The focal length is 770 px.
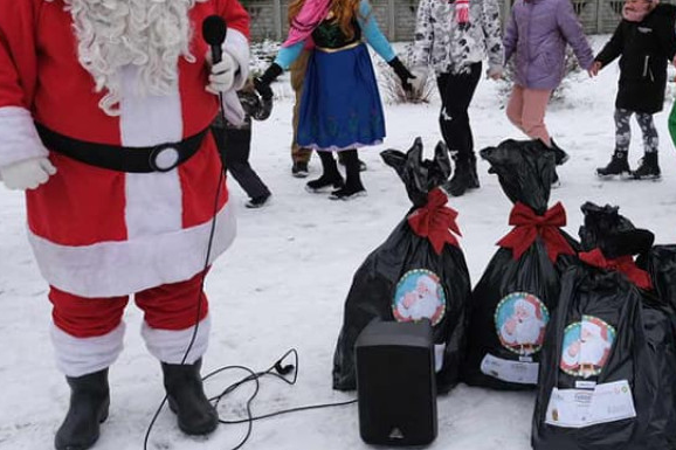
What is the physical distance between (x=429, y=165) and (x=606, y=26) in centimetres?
1218

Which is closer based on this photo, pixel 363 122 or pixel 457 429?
pixel 457 429

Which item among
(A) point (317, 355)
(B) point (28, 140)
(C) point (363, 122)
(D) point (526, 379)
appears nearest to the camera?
(B) point (28, 140)

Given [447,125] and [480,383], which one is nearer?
[480,383]

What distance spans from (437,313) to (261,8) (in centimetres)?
1210

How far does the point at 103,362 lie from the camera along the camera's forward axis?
9.78 feet

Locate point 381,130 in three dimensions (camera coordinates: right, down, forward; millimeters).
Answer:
(326, -701, 5699)

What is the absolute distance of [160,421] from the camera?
124 inches

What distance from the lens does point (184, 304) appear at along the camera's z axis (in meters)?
2.94

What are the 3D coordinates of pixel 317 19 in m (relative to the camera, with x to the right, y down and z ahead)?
(-0.14, -1.44, 5.36)

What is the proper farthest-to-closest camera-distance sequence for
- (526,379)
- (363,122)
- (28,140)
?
(363,122)
(526,379)
(28,140)

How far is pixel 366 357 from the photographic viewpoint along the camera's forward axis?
2742 millimetres

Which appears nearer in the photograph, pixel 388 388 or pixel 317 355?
pixel 388 388

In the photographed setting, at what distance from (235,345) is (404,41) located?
36.1 feet

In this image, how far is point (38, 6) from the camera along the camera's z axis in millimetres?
2530

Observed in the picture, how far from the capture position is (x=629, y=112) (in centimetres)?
606

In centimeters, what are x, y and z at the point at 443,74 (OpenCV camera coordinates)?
(79, -113, 570)

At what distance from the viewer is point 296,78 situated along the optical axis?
612cm

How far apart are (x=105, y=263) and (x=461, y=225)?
9.44 feet

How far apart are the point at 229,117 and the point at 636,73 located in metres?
4.05

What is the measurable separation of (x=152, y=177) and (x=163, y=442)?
102cm

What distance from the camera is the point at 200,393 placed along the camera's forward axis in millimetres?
3077

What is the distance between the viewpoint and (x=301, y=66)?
599 centimetres
